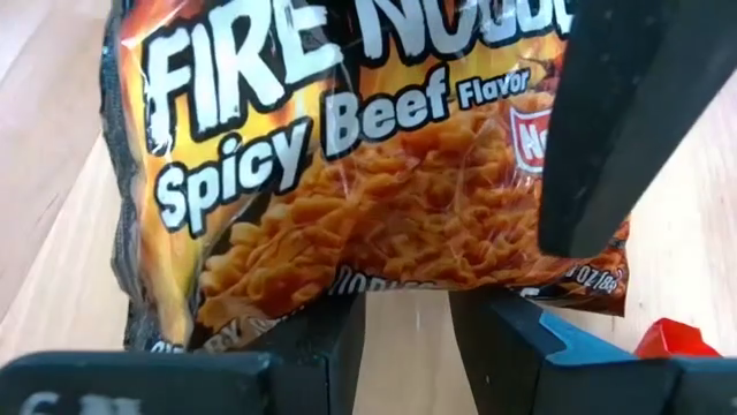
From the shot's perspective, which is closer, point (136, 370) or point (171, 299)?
point (136, 370)

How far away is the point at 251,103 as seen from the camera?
0.064 meters

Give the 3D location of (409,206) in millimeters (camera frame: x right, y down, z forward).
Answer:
(7, -1, 73)

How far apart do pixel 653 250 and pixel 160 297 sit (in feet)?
0.528

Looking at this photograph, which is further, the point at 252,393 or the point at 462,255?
the point at 462,255

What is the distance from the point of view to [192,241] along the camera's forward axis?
0.068 metres

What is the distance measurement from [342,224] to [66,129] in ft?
0.454

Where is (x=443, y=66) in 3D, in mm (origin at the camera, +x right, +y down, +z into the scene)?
(13, -26, 66)

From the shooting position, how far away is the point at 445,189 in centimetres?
7.3

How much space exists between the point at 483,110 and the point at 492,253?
30 mm

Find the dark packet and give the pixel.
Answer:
(369, 196)

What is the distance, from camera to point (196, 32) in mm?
62

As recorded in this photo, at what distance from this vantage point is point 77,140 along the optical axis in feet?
0.464

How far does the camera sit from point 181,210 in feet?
0.220

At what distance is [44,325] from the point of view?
118 mm

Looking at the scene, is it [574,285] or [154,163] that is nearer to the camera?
[154,163]

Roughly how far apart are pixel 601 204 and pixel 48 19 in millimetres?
221

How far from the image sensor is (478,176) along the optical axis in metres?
0.072
